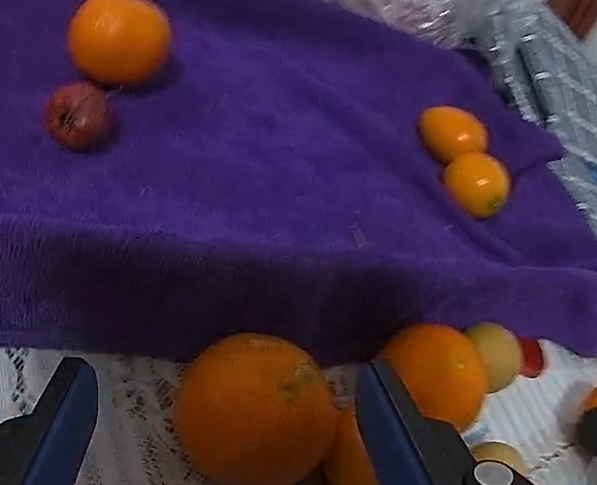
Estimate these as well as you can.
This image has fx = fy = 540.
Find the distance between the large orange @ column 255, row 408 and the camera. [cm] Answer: around 12.0 centimeters
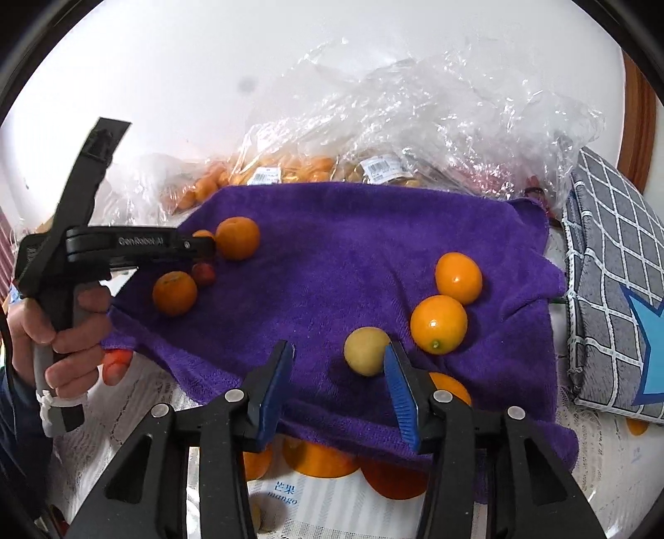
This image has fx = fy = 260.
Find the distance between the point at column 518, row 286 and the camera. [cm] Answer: around 13.7 centimeters
